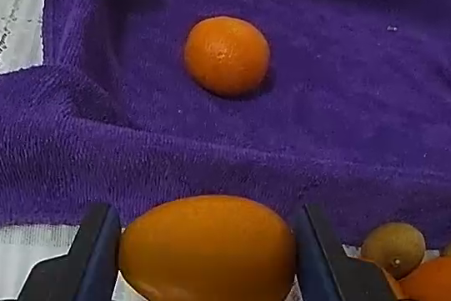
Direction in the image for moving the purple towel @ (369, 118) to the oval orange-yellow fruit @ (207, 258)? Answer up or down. down
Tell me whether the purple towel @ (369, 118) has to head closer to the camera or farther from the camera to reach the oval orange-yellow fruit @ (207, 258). closer
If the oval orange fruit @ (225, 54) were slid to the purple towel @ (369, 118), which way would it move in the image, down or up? down
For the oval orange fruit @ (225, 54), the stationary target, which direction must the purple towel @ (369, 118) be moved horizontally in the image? left
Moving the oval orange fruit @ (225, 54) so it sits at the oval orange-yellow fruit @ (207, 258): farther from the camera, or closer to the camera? closer
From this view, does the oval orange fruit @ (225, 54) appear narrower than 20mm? no
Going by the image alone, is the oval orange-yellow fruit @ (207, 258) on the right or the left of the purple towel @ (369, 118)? left
